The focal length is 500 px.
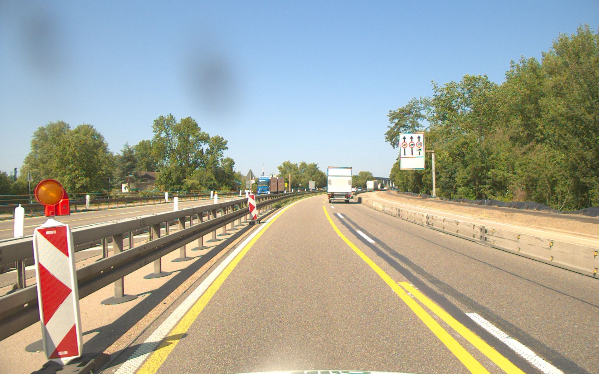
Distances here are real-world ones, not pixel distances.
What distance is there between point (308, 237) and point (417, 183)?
66.2 m

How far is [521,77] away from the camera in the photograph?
74.1 m

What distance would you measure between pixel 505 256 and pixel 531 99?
7308cm

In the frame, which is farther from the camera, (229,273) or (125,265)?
(229,273)

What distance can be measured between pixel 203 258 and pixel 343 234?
20.8 ft

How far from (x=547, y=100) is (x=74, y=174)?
59891 mm

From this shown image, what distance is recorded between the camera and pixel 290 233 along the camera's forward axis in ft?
54.1

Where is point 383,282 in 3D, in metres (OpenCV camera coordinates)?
(1.28, 1.51, 8.13)

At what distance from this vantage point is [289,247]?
41.4ft

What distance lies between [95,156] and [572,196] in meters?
45.5

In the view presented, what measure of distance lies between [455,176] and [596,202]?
2916 cm

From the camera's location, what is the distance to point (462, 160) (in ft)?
167

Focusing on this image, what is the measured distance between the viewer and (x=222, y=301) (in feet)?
21.8

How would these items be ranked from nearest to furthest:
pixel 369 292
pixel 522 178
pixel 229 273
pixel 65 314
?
pixel 65 314, pixel 369 292, pixel 229 273, pixel 522 178

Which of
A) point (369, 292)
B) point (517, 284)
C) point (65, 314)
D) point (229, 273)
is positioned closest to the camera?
point (65, 314)

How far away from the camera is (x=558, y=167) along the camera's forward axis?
3421cm

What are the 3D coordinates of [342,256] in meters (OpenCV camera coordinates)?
(0.84, 1.54, 11.19)

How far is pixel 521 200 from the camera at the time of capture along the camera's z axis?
39.4 metres

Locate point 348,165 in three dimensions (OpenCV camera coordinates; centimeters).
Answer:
(413, -166, 4748)

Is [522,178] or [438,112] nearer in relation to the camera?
[522,178]

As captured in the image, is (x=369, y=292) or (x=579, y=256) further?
(x=579, y=256)

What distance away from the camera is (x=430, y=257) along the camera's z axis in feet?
36.1

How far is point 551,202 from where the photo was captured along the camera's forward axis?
33023 millimetres
